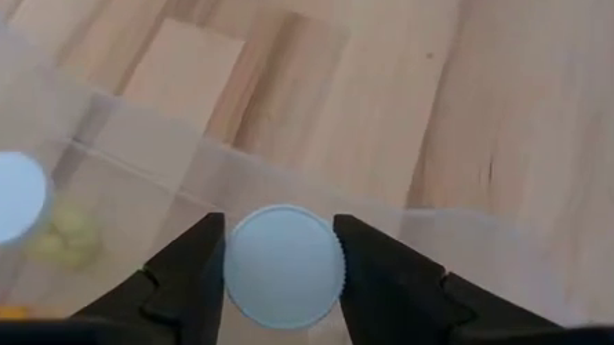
<question>open gripper how much for the white cap at (286, 261)? In m, please. Use a full sentence.</question>
<answer>The white cap at (286, 261) is roughly 0.024 metres across.</answer>
